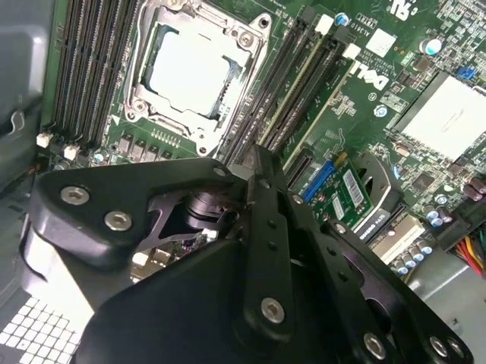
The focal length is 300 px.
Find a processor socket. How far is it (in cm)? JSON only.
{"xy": [196, 61], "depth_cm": 18.4}
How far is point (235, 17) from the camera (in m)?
0.173
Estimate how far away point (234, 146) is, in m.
0.218
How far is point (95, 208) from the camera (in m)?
0.070
